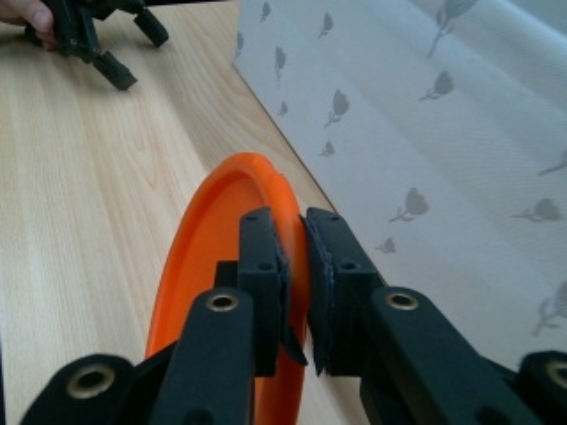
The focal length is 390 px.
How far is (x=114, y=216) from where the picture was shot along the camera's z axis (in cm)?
30.1

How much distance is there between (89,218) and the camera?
0.30 m

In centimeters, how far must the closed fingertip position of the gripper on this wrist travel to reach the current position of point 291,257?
1.8

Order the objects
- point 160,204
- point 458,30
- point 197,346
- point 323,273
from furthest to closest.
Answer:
point 160,204, point 458,30, point 323,273, point 197,346

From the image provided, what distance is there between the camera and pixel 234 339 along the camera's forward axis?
0.06 meters

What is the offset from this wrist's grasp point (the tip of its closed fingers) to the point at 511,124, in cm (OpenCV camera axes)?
(10.5, -4.8, 7.5)

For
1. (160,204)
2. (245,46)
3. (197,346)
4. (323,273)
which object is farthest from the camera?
(245,46)

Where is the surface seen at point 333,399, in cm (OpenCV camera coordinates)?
(3.2, 12.1, 25.0)

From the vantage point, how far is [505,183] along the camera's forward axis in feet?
0.65

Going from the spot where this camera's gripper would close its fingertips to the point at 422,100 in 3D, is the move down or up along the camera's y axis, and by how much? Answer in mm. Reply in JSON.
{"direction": "up", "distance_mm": 71}

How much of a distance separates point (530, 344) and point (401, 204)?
4.17 inches

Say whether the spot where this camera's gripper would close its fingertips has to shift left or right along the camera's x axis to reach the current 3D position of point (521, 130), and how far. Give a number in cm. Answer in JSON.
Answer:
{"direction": "right", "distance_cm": 10.8}

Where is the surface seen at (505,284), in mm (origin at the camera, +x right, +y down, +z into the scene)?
(118, 38, 212)

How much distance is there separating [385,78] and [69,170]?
0.865ft

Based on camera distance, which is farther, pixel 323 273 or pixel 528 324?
pixel 528 324

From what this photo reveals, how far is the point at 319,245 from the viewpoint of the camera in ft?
0.30

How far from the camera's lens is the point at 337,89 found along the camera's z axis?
0.29m

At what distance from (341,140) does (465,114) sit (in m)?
0.11

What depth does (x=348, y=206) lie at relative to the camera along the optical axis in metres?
0.32

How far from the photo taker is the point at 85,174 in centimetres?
32.2

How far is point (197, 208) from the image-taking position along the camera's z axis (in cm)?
21.3

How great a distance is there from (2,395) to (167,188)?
211mm

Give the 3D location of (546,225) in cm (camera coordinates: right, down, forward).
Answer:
(12.2, 0.6, 18.6)

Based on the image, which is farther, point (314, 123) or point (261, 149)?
point (261, 149)

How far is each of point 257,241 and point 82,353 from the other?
0.682ft

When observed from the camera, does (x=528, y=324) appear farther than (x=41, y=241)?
No

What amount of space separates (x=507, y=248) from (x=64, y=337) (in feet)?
0.88
